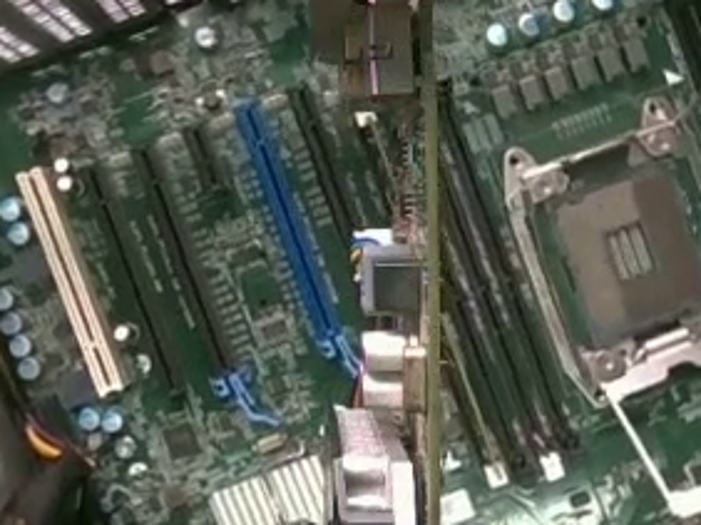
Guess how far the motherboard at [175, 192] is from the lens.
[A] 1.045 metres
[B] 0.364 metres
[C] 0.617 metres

[B] 0.364 metres

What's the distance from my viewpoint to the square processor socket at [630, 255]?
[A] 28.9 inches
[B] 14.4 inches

[B] 14.4 inches

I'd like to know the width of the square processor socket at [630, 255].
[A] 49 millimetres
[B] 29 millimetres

[A] 49 millimetres

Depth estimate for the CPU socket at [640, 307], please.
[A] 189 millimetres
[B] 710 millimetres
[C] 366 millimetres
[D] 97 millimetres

[C] 366 millimetres

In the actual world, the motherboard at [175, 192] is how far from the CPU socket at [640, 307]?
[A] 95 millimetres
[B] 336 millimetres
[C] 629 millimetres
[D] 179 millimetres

[D] 179 millimetres

